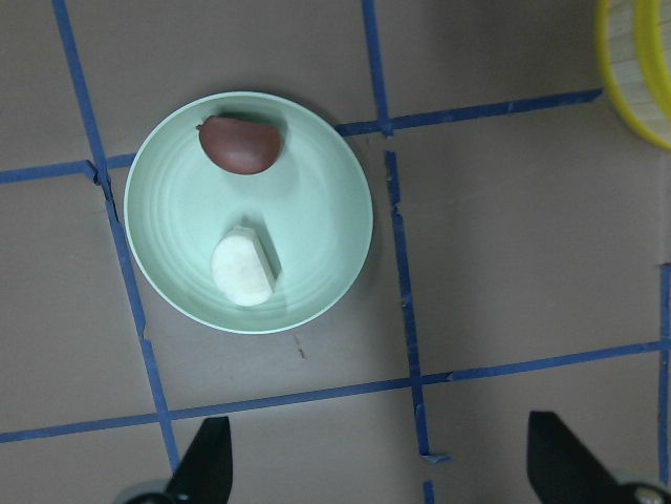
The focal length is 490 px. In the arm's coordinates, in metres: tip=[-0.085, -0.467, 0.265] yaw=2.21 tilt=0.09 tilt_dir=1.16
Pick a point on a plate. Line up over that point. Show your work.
Plate: at (308, 209)
Where the gripper would land: (341, 264)
Error right in the image ≈ -0.027 m
Error up in the image ≈ 0.047 m
Image right, in the arm's axes = (cos(yaw), sin(yaw)) = (cos(2.21), sin(2.21)) = (-0.597, 0.803)
Image up, in the arm's axes = (-sin(yaw), cos(yaw)) = (-0.803, -0.597)
Move = error right * image right + error up * image up = -0.027 * (-0.597, 0.803) + 0.047 * (-0.803, -0.597) = (-0.022, -0.050) m
New position = tip + move = (-0.085, -0.467) + (-0.022, -0.050) = (-0.107, -0.517) m
Length of the move = sqrt((-0.022)^2 + (-0.050)^2) = 0.055 m
Lined up before moving (within 0.02 m)? 0.055 >= 0.02, so no
